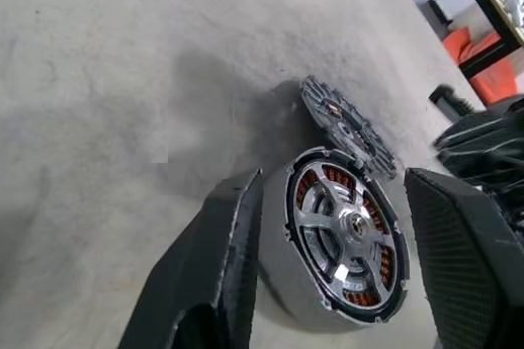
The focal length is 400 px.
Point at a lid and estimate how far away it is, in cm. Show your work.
Location: (347, 125)
Edge pixels: (301, 82), (395, 176)
Apparent size = √((395 − 301)² + (176 − 82)²) = 133 px
True size ≈ 8.2 cm
Depth = focal length × true size / apparent size = 400 × 8.2 / 133 = 24.7 cm
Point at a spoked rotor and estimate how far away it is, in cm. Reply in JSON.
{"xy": [345, 230], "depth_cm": 17.4}
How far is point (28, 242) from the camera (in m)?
0.108
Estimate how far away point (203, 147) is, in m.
0.177
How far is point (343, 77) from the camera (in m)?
0.308
